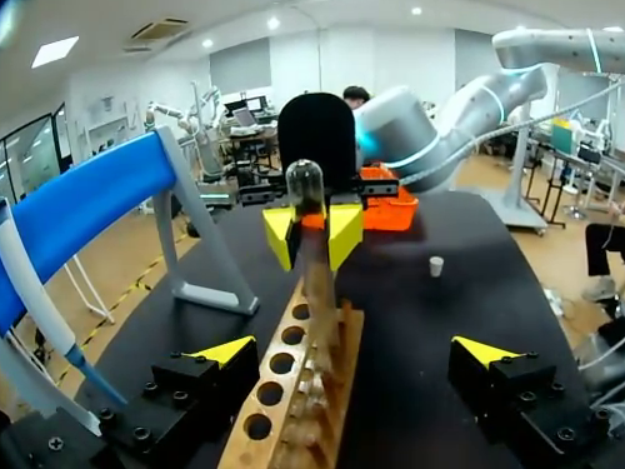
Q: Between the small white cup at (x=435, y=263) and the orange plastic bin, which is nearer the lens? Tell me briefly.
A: Pretty sure it's the small white cup.
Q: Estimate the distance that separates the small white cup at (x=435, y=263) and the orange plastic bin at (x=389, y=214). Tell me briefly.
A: ~0.153 m
